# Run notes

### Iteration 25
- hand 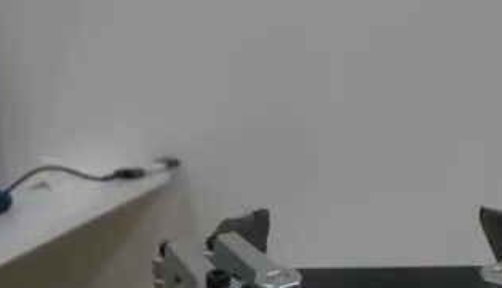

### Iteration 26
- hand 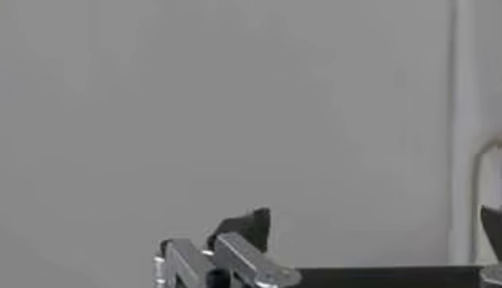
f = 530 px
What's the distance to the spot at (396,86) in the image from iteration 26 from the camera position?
62.0 centimetres
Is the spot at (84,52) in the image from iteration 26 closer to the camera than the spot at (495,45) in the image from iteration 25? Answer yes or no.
no
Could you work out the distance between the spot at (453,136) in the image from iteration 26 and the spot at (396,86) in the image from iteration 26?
9.2 centimetres
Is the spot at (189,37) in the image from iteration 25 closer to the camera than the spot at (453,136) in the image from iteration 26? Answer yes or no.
no
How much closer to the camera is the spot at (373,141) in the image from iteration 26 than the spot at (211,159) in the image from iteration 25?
9.7 centimetres
